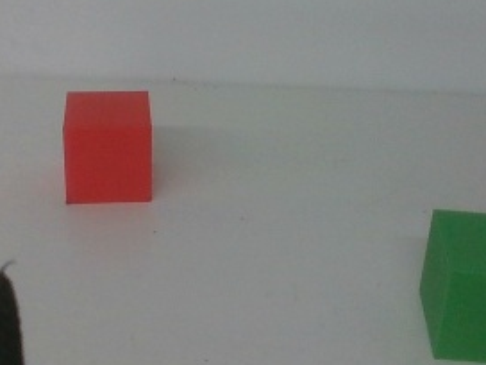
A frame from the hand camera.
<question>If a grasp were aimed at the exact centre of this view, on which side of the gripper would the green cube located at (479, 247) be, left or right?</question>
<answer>Right</answer>
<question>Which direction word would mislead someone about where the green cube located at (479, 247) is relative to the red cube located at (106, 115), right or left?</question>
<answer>Left</answer>
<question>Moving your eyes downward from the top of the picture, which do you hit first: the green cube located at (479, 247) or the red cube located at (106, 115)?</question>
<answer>The red cube</answer>
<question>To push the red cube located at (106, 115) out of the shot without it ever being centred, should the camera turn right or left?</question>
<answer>Right</answer>
